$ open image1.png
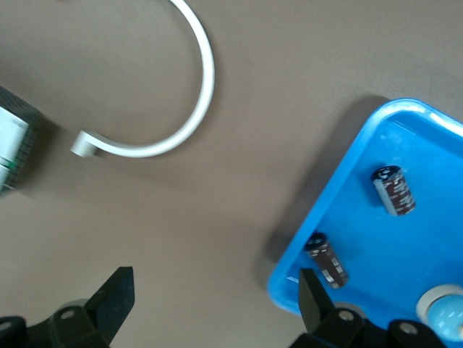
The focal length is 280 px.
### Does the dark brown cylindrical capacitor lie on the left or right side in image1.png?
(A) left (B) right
B

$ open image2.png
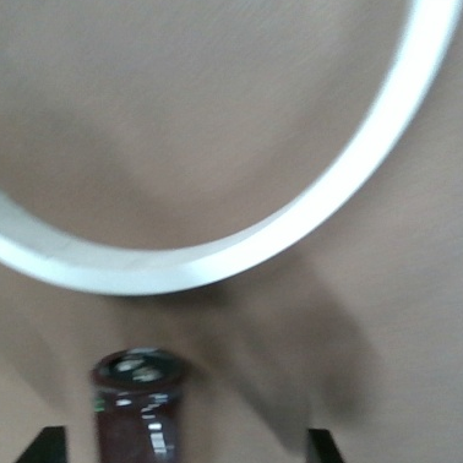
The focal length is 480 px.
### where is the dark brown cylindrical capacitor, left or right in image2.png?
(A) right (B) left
B

